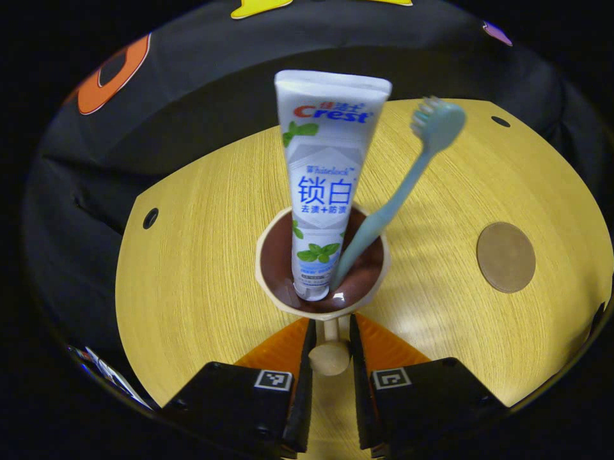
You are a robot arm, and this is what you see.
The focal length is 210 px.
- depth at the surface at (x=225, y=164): 357 mm
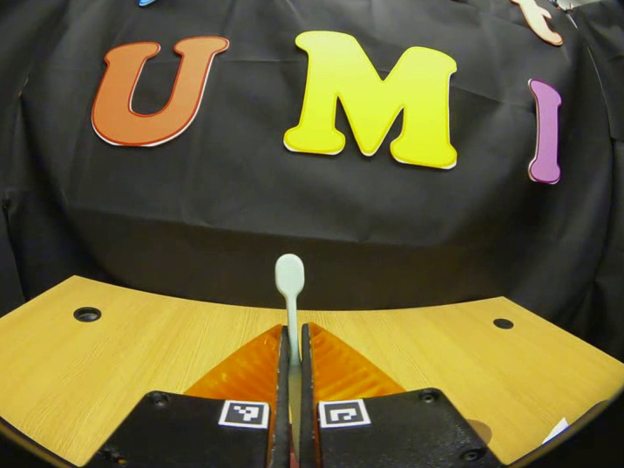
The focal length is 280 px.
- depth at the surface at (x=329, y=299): 518 mm
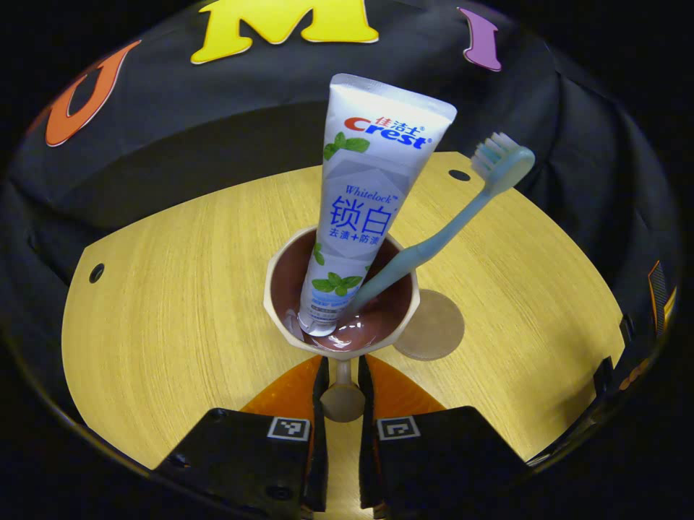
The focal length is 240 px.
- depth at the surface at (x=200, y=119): 229 mm
